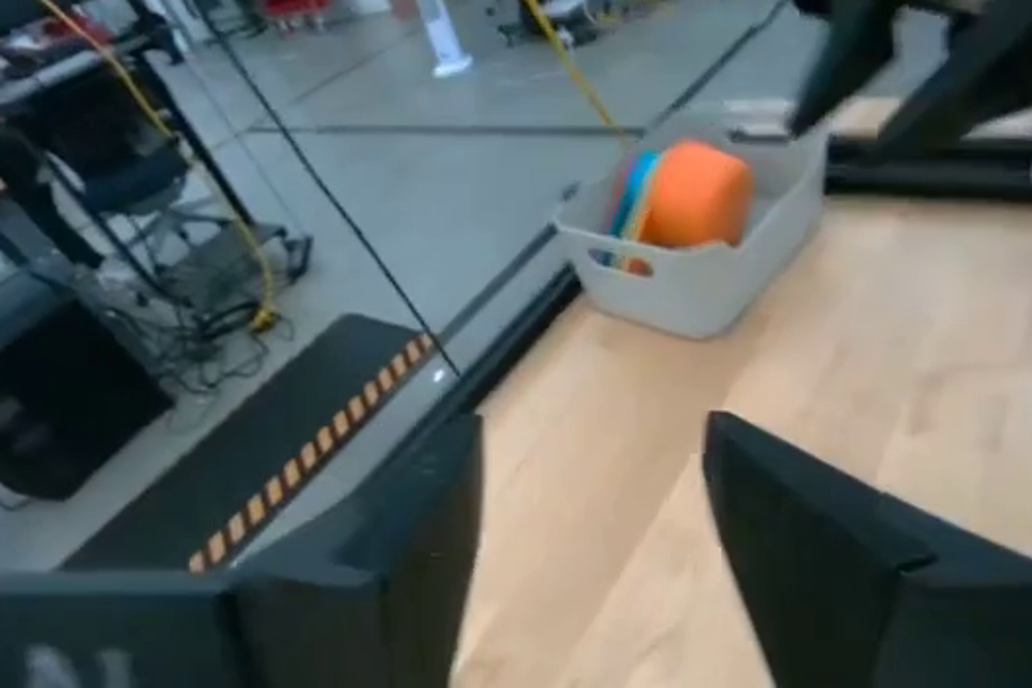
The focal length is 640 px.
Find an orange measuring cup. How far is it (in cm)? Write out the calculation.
Pixel: (702, 190)
Endpoints: (648, 188), (750, 206)
Size in pixels = √((750 - 648)² + (206 - 188)²) = 104 px
Actual size ≈ 7.3 cm
Depth = focal length · actual size / size in pixels = 640 · 7.3 / 104 = 44.9 cm
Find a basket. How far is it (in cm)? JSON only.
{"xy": [714, 284], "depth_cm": 41.5}
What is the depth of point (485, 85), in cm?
389.7
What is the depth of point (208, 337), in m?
2.518
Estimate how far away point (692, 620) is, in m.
0.296
